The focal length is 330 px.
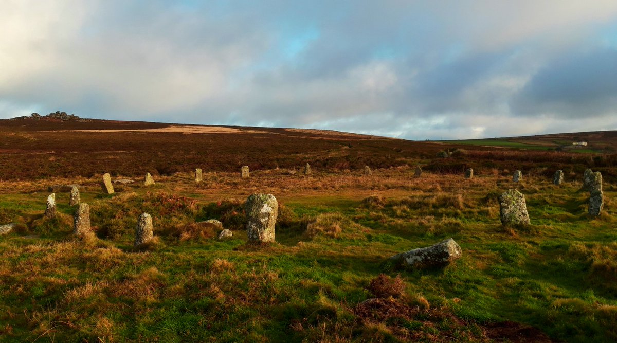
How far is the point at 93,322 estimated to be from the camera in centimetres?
633

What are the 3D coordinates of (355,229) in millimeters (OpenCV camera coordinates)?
(2190, 2681, 15578)

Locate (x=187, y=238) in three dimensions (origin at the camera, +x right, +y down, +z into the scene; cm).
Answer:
(-508, 284, 1409)

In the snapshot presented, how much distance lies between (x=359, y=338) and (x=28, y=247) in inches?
479

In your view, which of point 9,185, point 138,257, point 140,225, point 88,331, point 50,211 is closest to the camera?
point 88,331

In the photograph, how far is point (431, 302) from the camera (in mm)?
7398

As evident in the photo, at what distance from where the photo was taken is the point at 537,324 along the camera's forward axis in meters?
6.59

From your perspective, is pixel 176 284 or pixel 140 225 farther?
pixel 140 225

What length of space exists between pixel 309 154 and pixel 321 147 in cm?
1341

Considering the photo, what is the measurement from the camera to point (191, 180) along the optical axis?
113 feet

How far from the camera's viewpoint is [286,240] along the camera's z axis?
14969 mm

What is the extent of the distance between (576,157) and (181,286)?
52.2m

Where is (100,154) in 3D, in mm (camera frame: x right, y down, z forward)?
(-32397, -2716, 52000)

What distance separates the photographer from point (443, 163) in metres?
43.0

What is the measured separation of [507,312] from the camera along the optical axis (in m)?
7.23

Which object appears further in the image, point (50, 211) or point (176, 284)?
point (50, 211)

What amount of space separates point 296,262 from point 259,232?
12.1 ft

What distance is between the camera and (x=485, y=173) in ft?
124

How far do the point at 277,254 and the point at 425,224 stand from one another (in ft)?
25.2

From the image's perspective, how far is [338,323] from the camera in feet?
20.0

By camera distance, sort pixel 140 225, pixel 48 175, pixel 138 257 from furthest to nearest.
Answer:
pixel 48 175 → pixel 140 225 → pixel 138 257

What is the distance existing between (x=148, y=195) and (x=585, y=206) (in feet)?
82.4

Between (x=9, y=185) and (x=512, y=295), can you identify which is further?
(x=9, y=185)
